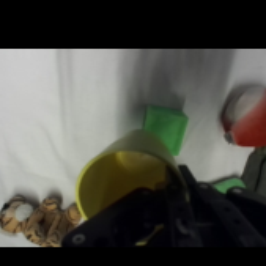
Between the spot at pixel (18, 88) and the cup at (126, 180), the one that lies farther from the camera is the spot at pixel (18, 88).
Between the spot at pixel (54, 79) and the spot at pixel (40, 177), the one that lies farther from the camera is the spot at pixel (40, 177).
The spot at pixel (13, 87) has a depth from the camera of 312 mm.
